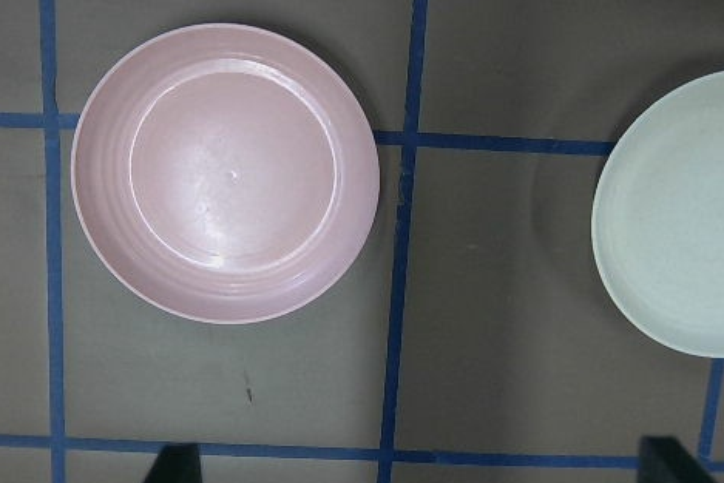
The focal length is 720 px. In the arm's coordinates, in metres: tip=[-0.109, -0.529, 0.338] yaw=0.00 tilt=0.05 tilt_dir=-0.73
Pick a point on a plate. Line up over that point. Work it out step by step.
Plate: pixel (720, 212)
Going straight down, the gripper lands at: (364, 214)
Error right in the picture ≈ 0.250 m
Error up in the picture ≈ -0.005 m
Picture right, in the arm's axes = (cos(yaw), sin(yaw)) = (cos(0.00), sin(0.00)) = (1.000, 0.000)
Picture up, in the arm's axes = (-sin(yaw), cos(yaw)) = (0.000, 1.000)
Move = error right × picture right + error up × picture up = 0.250 × (1.000, 0.000) + (-0.005) × (0.000, 1.000) = (0.250, -0.005) m
New position = tip + move = (-0.109, -0.529) + (0.250, -0.005) = (0.141, -0.534) m
Distance to move = √(0.250² + (-0.005)²) = 0.250 m
Lined up to begin with (within 0.02 m)? 0.250 ≥ 0.02, so no
